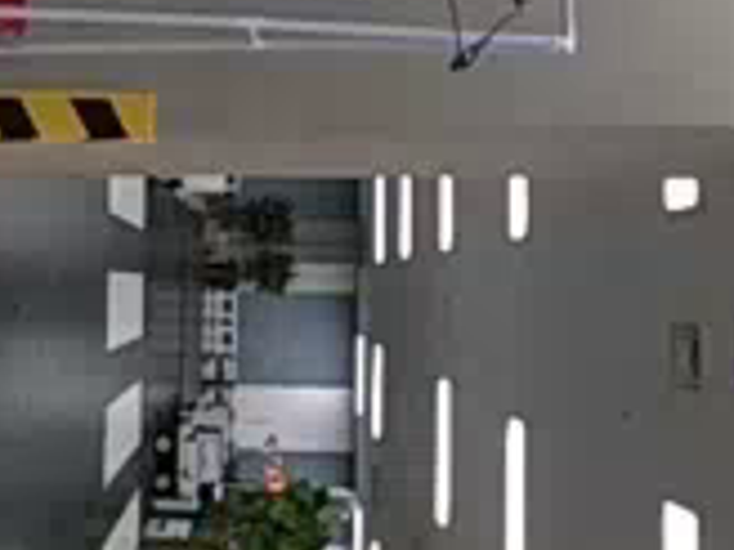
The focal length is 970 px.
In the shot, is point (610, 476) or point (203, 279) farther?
point (203, 279)

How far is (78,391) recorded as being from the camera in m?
5.418

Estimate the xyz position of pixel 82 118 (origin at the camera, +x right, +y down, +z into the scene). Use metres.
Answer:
(-0.585, -0.324, 1.930)

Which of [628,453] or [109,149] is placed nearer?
[109,149]

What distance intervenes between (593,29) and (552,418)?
4097 mm

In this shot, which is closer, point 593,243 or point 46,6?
point 46,6

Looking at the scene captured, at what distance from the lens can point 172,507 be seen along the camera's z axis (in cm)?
905.9

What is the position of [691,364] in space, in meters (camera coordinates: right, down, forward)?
(1.206, 0.339, 4.015)

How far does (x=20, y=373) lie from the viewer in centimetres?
413.0

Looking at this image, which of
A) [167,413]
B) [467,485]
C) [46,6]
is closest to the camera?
[46,6]

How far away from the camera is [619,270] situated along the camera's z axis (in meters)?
4.823

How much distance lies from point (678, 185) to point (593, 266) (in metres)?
1.147

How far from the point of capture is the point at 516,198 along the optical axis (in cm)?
656.2

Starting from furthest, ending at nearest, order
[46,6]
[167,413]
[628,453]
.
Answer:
[167,413]
[628,453]
[46,6]

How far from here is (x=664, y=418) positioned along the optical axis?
4.291 meters

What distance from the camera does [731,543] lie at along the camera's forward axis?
12.223 feet

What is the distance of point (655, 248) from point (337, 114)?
2740 mm

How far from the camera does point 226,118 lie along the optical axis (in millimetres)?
1948

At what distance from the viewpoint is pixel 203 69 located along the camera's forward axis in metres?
1.934

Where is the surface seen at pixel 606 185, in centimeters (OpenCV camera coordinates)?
(112.7, -43.9, 500.5)

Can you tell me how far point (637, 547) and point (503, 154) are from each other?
9.201 feet

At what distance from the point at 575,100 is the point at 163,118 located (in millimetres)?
816

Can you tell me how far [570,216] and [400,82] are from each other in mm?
3673
